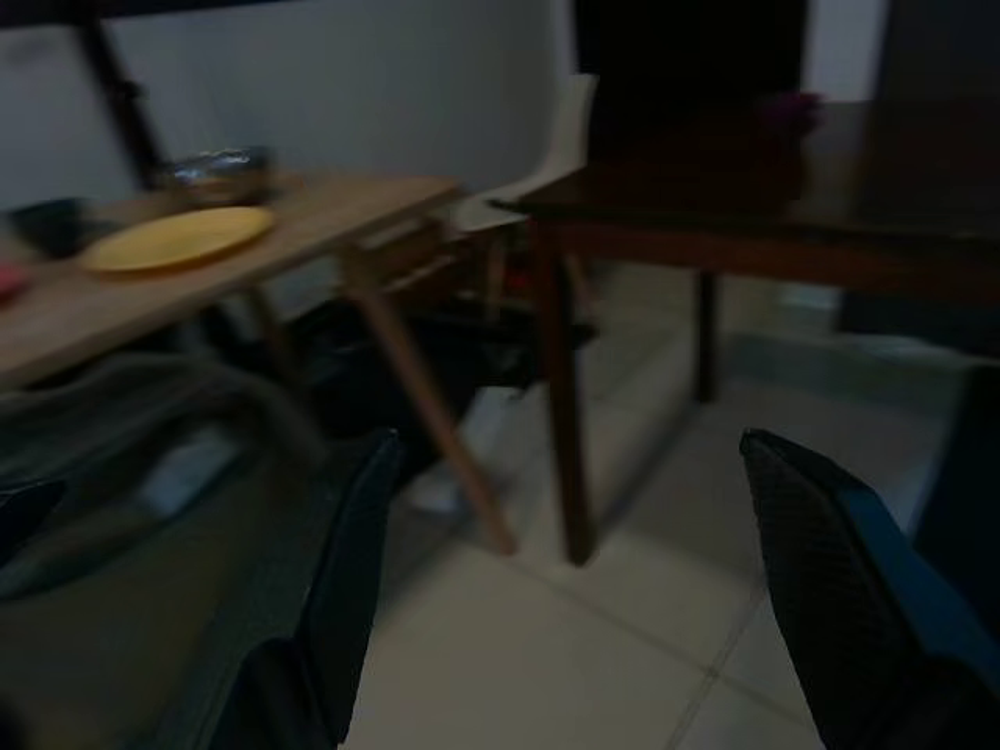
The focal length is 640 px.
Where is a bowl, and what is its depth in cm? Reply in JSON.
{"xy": [235, 175], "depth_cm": 85.0}
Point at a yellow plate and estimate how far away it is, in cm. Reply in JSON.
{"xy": [192, 238], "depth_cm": 76.0}
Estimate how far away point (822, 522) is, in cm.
8.3
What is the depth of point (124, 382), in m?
0.964
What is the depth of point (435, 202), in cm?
81.2
